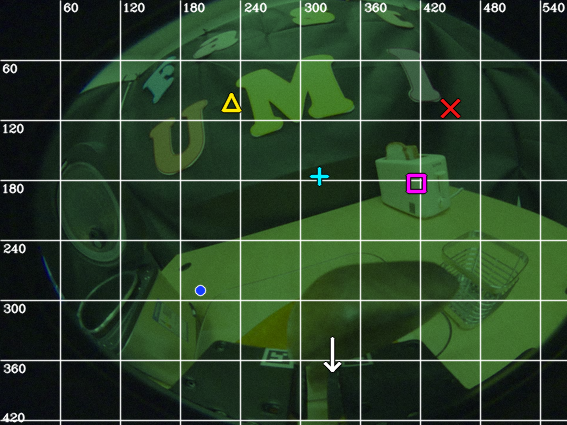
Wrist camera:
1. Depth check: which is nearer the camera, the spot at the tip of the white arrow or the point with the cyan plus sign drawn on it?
the spot at the tip of the white arrow
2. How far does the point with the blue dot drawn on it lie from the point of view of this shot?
approximately 0.398 meters
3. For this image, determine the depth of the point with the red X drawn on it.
approximately 0.414 meters
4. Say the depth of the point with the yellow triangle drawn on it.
approximately 0.615 meters
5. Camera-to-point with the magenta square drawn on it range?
approximately 0.383 meters
